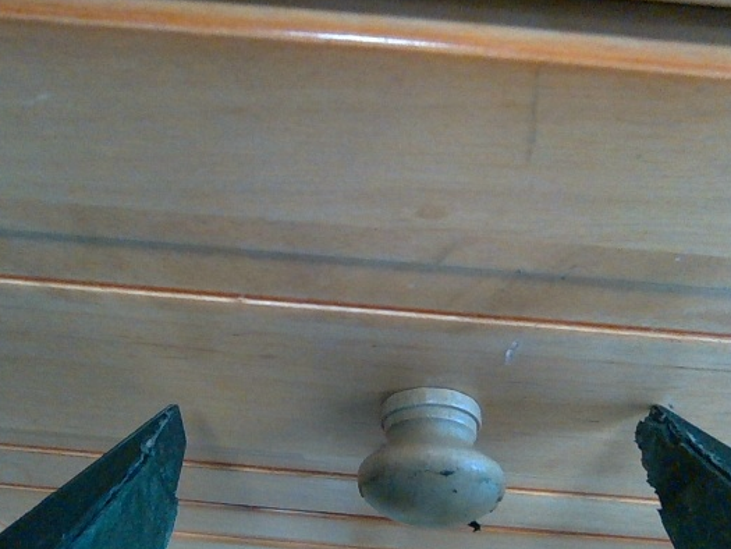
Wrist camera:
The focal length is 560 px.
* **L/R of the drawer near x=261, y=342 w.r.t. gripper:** left
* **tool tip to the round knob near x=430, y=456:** 1.4 cm
